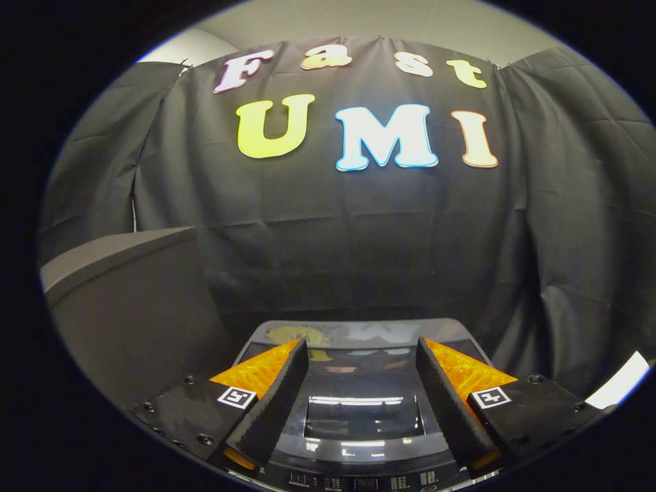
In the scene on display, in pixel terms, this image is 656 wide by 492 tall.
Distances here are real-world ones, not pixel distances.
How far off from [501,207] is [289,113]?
3.057 feet

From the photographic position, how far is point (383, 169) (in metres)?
0.712

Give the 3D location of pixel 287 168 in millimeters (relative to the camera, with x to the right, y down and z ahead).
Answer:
(-153, -313, 745)

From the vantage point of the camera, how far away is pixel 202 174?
2.388ft

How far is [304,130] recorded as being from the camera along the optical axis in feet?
2.360

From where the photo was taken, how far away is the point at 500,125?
0.616 metres

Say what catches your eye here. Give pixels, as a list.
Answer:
- control panel (361, 481)
- pale ceiling (361, 20)
- washing machine (361, 383)

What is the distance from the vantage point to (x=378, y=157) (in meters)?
0.706

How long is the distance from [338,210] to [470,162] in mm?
546

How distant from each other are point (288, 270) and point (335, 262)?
0.571 ft

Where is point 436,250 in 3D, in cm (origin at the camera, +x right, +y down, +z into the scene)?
(39.2, 1.6, 74.2)

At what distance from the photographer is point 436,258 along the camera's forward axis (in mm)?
749

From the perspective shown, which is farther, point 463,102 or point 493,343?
point 493,343

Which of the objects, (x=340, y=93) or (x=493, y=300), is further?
(x=493, y=300)

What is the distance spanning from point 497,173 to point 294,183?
790 mm

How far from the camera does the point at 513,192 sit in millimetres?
653

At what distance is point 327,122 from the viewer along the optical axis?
70.8 centimetres
